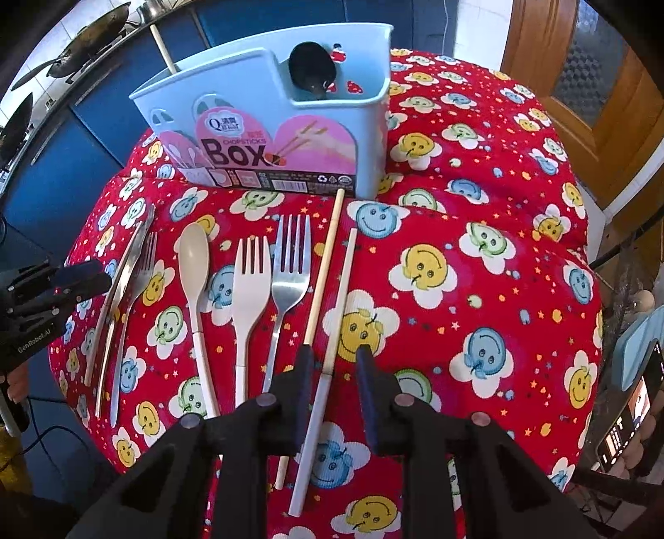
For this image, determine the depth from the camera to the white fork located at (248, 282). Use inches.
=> About 5.9 inches.
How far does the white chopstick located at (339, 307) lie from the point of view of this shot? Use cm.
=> About 13.8 centimetres.
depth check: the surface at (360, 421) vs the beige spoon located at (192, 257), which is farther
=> The beige spoon located at (192, 257).
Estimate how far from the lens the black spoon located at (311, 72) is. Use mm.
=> About 121 millimetres.
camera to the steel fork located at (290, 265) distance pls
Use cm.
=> About 15.0 centimetres.
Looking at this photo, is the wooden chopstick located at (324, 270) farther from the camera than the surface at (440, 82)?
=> No.
